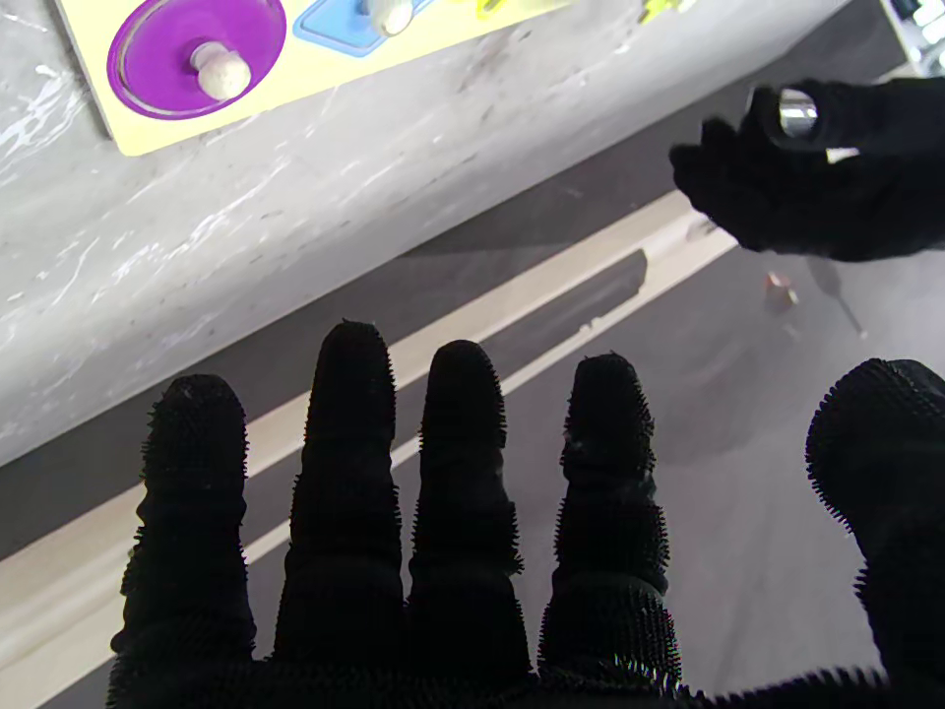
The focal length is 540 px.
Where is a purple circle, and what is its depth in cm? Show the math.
Location: (170, 82)
Edges: (108, 60), (277, 60)
Size in pixels = 277 - 108 = 169 px
Physical size: about 4.6 cm
Distance from the camera = focal length * physical size / size in pixels = 540 * 4.6 / 169 = 14.7 cm
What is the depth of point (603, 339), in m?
0.61
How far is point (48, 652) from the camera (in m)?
0.37
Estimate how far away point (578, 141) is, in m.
0.53
